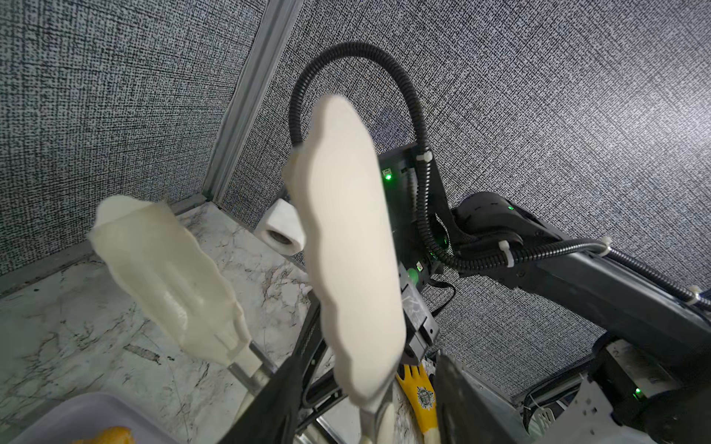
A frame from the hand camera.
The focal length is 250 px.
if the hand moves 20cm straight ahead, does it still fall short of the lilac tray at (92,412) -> no
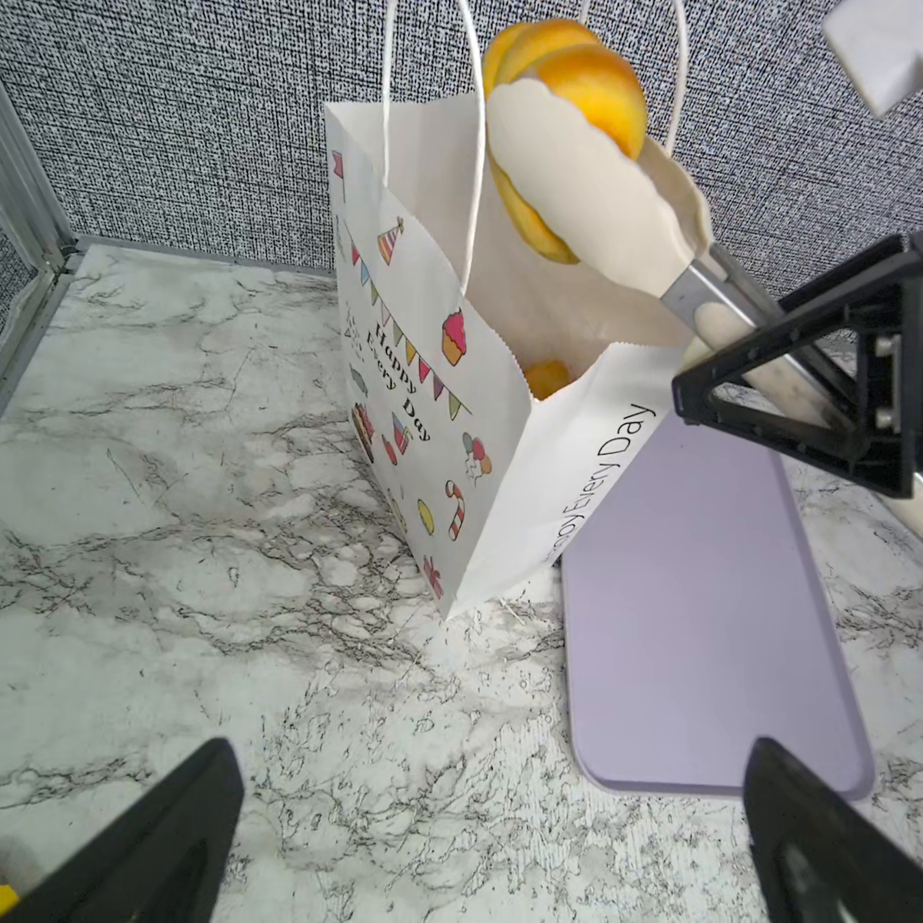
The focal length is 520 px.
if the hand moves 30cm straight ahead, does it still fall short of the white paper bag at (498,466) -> no
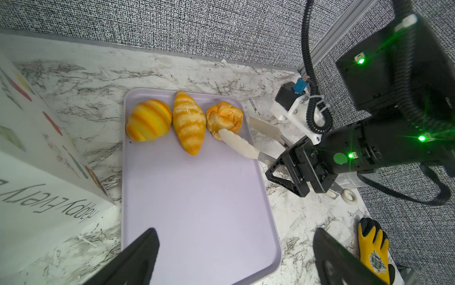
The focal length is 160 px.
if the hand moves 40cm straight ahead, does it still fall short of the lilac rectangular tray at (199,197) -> no
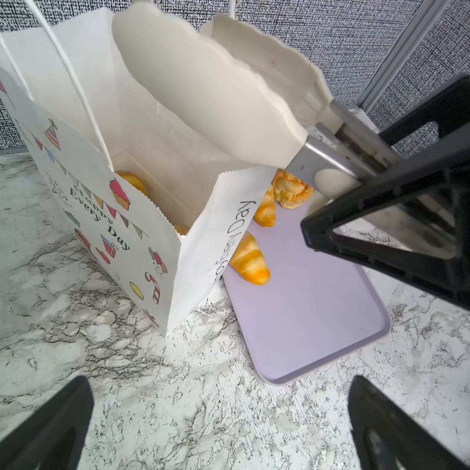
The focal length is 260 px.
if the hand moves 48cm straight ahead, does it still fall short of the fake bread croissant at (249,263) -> no
